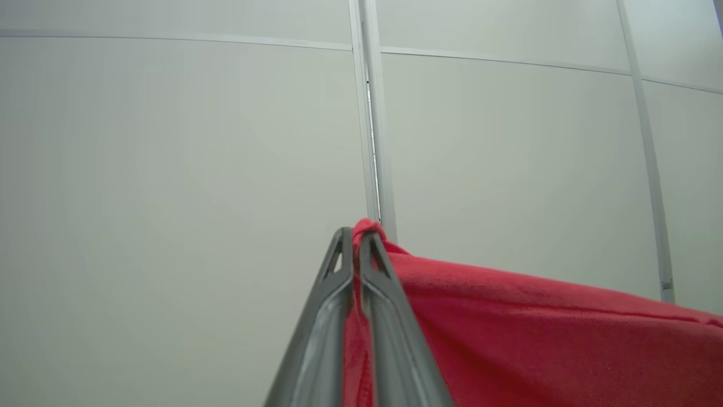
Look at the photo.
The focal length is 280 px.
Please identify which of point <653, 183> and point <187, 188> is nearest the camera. point <187, 188>
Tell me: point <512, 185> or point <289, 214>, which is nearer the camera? point <289, 214>
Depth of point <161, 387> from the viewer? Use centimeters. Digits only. 57.2
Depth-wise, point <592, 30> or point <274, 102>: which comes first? point <274, 102>
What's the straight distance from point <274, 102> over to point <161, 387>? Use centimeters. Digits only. 69.5
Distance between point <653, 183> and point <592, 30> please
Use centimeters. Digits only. 59.4
